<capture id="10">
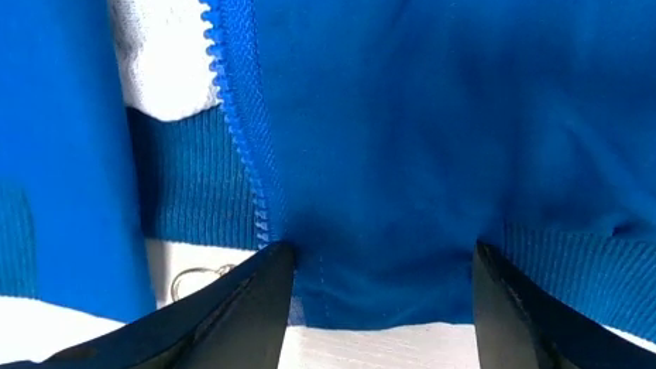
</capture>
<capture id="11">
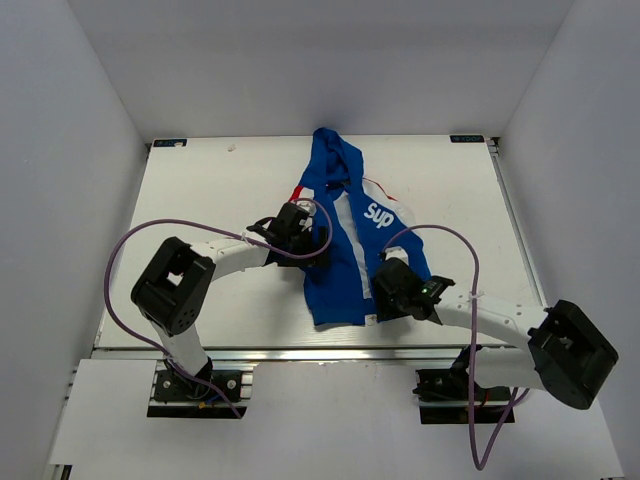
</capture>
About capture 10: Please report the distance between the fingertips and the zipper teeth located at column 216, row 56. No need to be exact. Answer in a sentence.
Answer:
It measures 7 cm.
